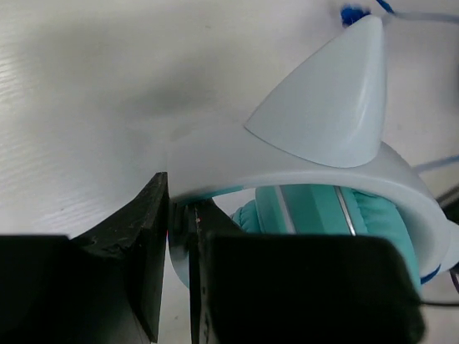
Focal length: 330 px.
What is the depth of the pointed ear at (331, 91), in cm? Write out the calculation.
True size ~ 3.6 cm
Opposite edges: (303, 63), (380, 140)
Size in the image = sqrt((380 - 303)**2 + (140 - 63)**2) = 109 px
Distance = focal length * true size / size in the image = 330 * 3.6 / 109 = 10.9 cm
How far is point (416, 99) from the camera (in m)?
0.419
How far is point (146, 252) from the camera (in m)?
0.084
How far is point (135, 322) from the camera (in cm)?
7.2
